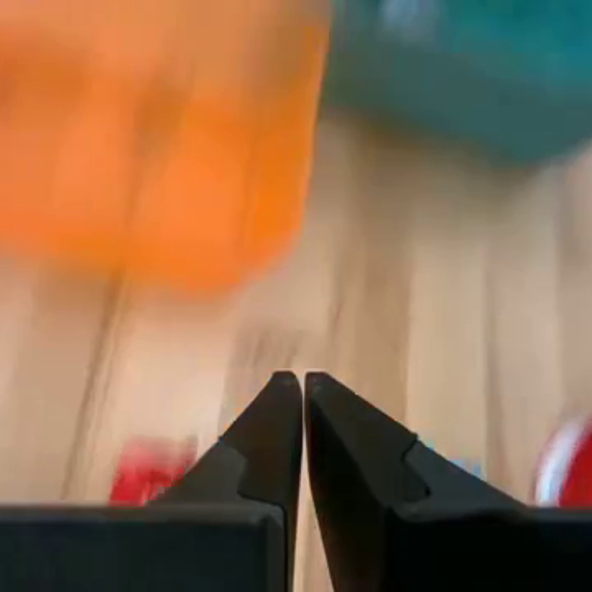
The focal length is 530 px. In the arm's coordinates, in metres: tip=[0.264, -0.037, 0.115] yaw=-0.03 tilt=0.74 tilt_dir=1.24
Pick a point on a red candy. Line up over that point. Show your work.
Red candy: at (589, 457)
Where the gripper would land: (202, 445)
Error right in the image ≈ 0.181 m
Error up in the image ≈ -0.004 m
Image right, in the arm's axes = (cos(yaw), sin(yaw)) = (cos(-0.03), sin(-0.03)) = (1.000, -0.030)
Image up, in the arm's axes = (-sin(yaw), cos(yaw)) = (0.030, 1.000)
Move = error right * image right + error up * image up = 0.181 * (1.000, -0.030) + (-0.004) * (0.030, 1.000) = (0.181, -0.009) m
Goal = tip + move = (0.264, -0.037) + (0.181, -0.009) = (0.445, -0.046) m
Length of the move = sqrt(0.181^2 + (-0.009)^2) = 0.181 m
Lined up already (within 0.02 m)? 0.181 >= 0.02, so no
